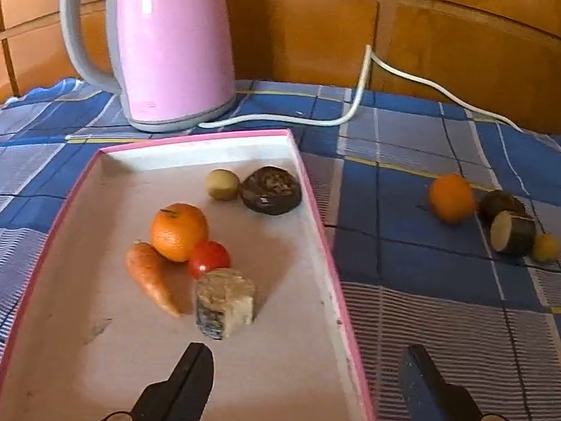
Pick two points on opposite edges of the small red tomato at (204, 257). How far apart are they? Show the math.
Physical span ~ 2.6 cm
Endpoints: (187, 264), (227, 250)
Apparent span = sqrt((227 - 187)**2 + (264 - 250)**2) = 42 px
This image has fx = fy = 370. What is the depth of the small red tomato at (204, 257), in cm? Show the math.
Depth = focal length * physical span / apparent span = 370 * 2.6 / 42 = 22.9 cm
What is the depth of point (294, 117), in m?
0.418
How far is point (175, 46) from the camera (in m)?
0.329
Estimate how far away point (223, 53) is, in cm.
37.6
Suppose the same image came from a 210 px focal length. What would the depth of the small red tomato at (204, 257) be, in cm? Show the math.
Depth = focal length * physical span / apparent span = 210 * 2.6 / 42 = 13.0 cm
